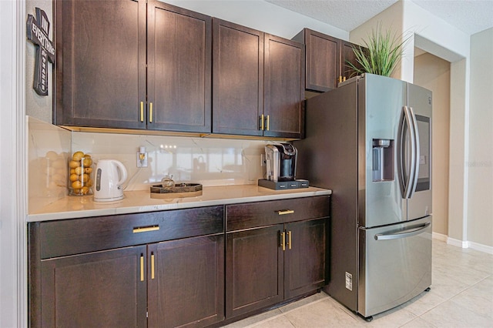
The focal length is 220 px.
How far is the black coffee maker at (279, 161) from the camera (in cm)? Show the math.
Edges: (280, 142), (280, 181)
Actual span ≈ 34.9 cm
Span in pixels = 181 − 142 = 39 px
Depth = focal length × actual span ÷ span in pixels = 220 × 34.9 ÷ 39 = 196.9 cm
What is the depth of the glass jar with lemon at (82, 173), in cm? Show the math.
Edges: (80, 151), (80, 195)
Actual span ≈ 31.4 cm
Span in pixels = 195 − 151 = 44 px
Depth = focal length × actual span ÷ span in pixels = 220 × 31.4 ÷ 44 = 157.0 cm
